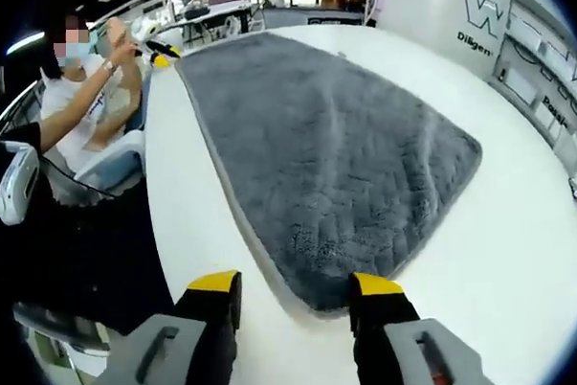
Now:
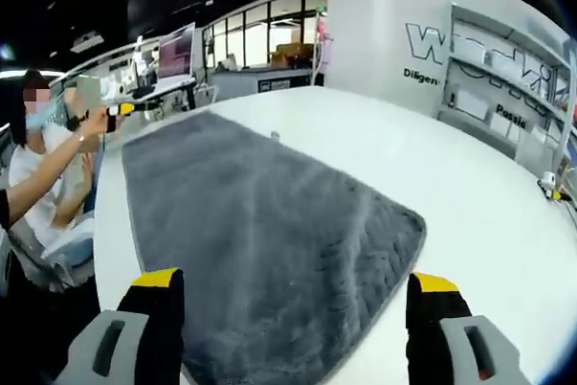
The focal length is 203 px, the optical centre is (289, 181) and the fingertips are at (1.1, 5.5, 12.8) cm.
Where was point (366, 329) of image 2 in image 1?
[441, 215]
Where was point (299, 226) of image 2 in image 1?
[376, 122]
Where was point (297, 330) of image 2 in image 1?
[383, 204]
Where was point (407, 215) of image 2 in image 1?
[465, 138]
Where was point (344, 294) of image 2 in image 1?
[423, 176]
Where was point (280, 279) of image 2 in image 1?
[364, 159]
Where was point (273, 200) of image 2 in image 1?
[350, 100]
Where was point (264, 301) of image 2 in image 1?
[351, 175]
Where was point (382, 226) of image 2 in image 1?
[446, 140]
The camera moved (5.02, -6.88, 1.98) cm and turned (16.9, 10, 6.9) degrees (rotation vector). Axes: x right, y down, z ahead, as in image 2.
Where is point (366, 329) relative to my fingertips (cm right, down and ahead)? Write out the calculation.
Same point in image 1: (441, 215)
Lens distortion: too large to triangulate
Depth ≈ 13.6 cm
Right of the camera ≈ 6.8 cm
Down from the camera ≈ 13.3 cm
From the fingertips = (right, down, depth) - fingertips = (6.8, 13.3, 13.6) - (1.1, 5.5, 12.8) = (5.7, 7.8, 0.8) cm
Between the fingers? no
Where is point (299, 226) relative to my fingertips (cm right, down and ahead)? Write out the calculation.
Same point in image 1: (376, 122)
Lens distortion: too large to triangulate
Depth ≈ 24.0 cm
Right of the camera ≈ 1.1 cm
Down from the camera ≈ 5.5 cm
From the fingertips = (right, down, depth) - fingertips = (1.1, 5.5, 24.0) - (1.1, 5.5, 12.8) = (0.0, 0.0, 11.2) cm
Between the fingers? no
